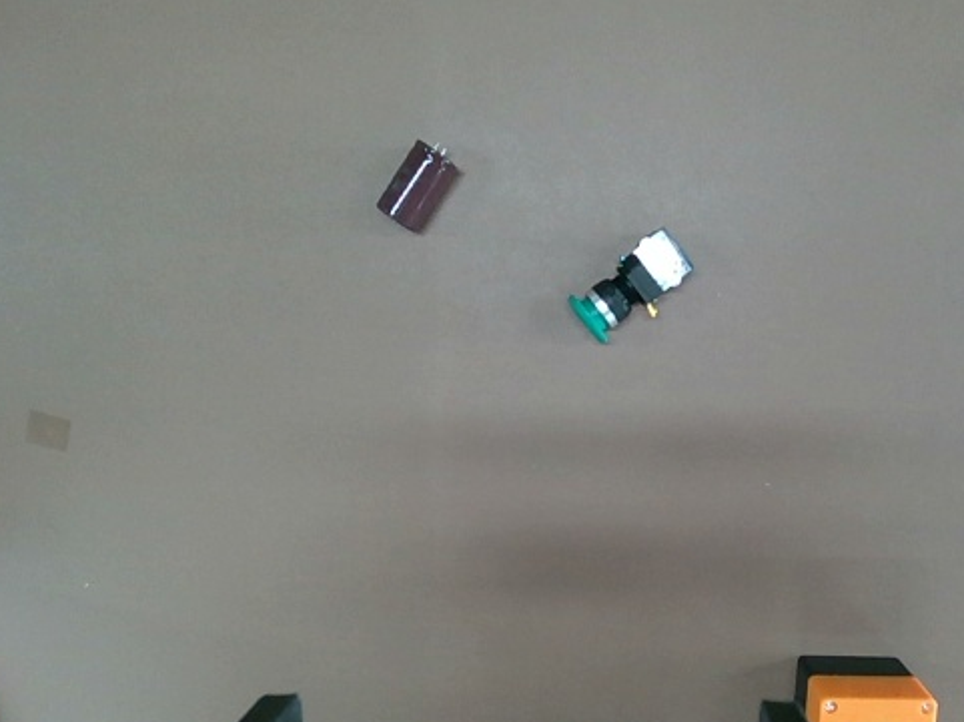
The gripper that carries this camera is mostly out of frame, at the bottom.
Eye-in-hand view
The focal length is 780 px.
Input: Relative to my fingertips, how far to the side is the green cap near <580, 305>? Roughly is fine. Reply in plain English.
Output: Roughly 1 centimetre to the right.
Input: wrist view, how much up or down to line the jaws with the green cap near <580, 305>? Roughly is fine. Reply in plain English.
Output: Approximately 10 centimetres up.
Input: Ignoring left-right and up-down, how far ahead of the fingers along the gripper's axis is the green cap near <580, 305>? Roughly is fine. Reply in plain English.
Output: 36 centimetres from the fingertips.
